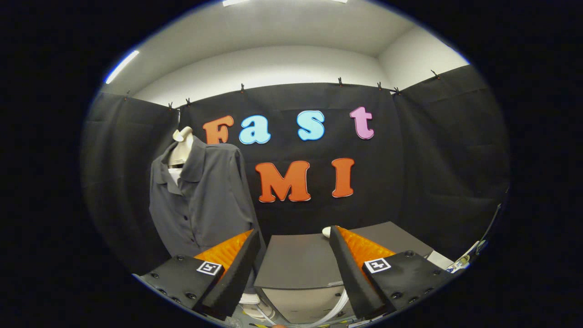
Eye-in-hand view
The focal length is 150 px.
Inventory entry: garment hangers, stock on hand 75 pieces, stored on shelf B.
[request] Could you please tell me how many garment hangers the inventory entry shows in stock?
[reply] 75 pieces
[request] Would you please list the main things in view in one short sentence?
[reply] I can see a dark grey garment on a hanger, colourful letters on black cloth, a grey surface and two gripper fingers with orange parts.
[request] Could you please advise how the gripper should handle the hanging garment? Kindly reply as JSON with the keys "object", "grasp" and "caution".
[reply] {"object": "dark grey garment", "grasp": "pinch a fold of the fabric gently between the two fingers", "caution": "move slowly so the fabric is not pulled or the hanger knocked loose"}
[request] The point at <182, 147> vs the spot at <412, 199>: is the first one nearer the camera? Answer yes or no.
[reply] yes
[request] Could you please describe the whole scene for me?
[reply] A wide fisheye view shows an indoor space enclosed by black cloth, with pale walls and bright lights above. Colourful letters are fixed to the cloth, and a dark grey garment hangs on the left. Two gripper fingers reach in from the bottom, in front of a grey surface.
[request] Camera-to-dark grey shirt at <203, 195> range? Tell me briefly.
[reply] About 362 mm.
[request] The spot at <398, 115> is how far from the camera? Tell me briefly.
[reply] Approximately 1030 mm.
